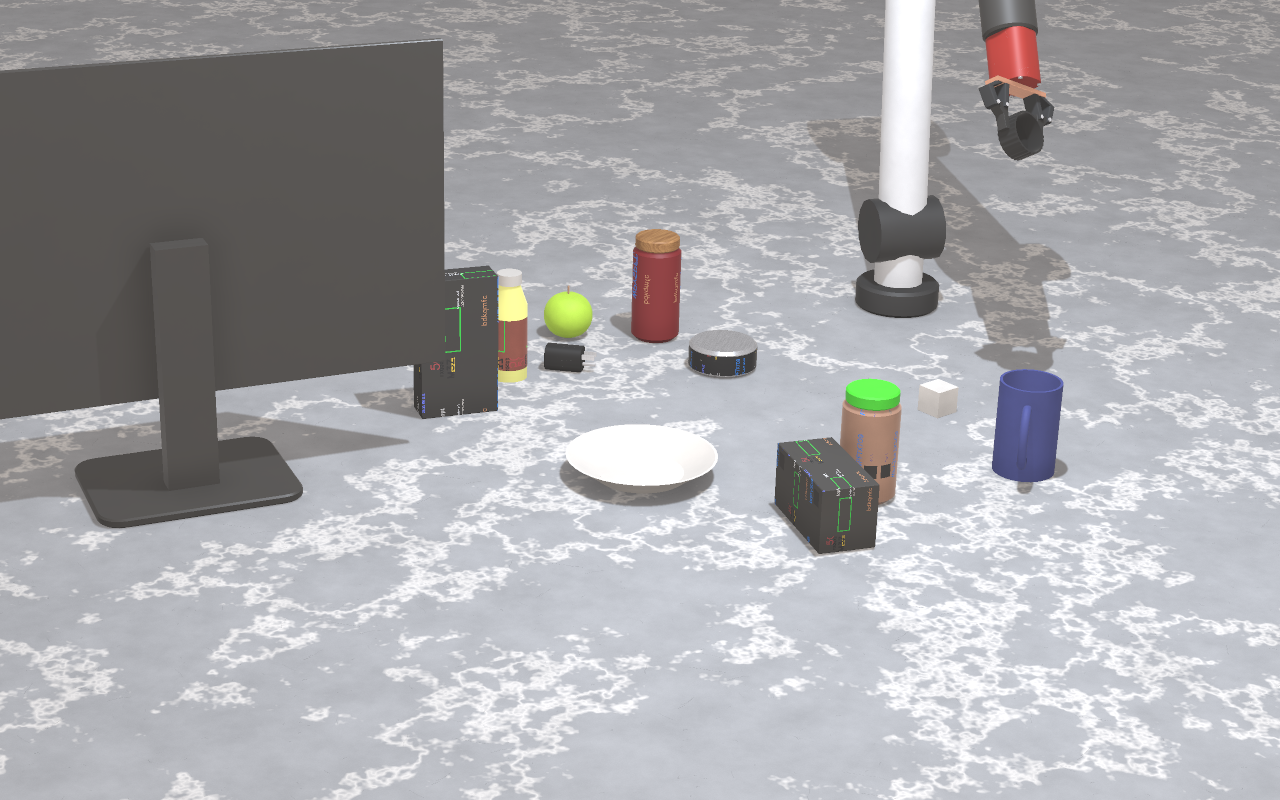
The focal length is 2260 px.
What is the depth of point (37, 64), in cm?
412.3
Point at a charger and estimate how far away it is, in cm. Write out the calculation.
Pixel: (567, 357)
Opposite edges: (544, 355), (593, 360)
Size in pixels = √((593 − 544)² + (360 − 355)²) = 49 px
Real size ≈ 6.1 cm
Depth = focal length × real size ÷ size in pixels = 2260 × 6.1 ÷ 49 = 281.3 cm
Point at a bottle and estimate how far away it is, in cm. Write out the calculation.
Pixel: (512, 327)
Opposite edges: (512, 269), (513, 381)
Size in pixels = √((513 − 512)² + (381 − 269)²) = 112 px
Real size ≈ 13.9 cm
Depth = focal length × real size ÷ size in pixels = 2260 × 13.9 ÷ 112 = 280.5 cm
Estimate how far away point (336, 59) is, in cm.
234.3
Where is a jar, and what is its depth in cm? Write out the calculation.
Pixel: (873, 430)
Opposite edges: (840, 439), (898, 443)
Size in pixels = √((898 − 840)² + (443 − 439)²) = 58 px
Real size ≈ 6.2 cm
Depth = focal length × real size ÷ size in pixels = 2260 × 6.2 ÷ 58 = 241.6 cm
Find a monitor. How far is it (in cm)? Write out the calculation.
Pixel: (215, 248)
Opposite edges: (220, 54), (223, 512)
Size in pixels = √((223 − 220)² + (512 − 54)²) = 458 px
Real size ≈ 47.9 cm
Depth = focal length × real size ÷ size in pixels = 2260 × 47.9 ÷ 458 = 236.4 cm
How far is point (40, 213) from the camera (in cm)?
227.5
